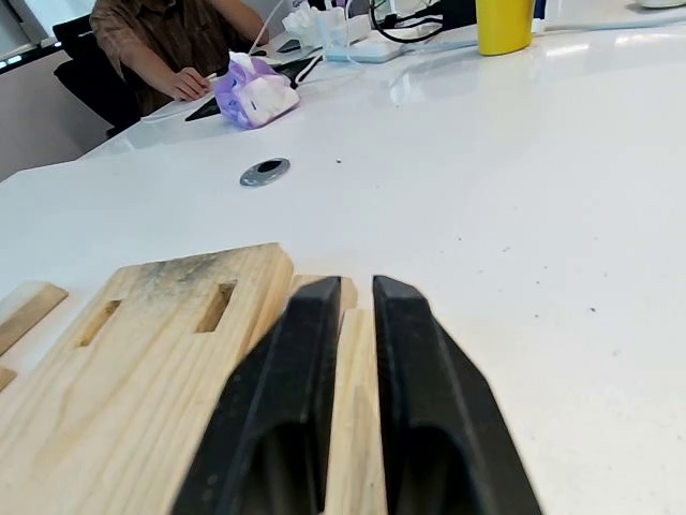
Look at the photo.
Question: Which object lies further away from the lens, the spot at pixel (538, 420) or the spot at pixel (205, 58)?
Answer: The spot at pixel (205, 58).

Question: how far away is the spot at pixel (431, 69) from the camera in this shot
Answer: Approximately 46.4 cm.

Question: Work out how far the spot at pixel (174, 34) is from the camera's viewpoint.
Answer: Approximately 110.6 cm.

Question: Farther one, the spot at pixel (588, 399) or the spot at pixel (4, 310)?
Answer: The spot at pixel (4, 310).

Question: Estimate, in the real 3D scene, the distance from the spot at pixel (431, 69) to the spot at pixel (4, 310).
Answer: Approximately 54.8 cm.

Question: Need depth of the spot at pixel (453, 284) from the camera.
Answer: Approximately 17.8 cm.

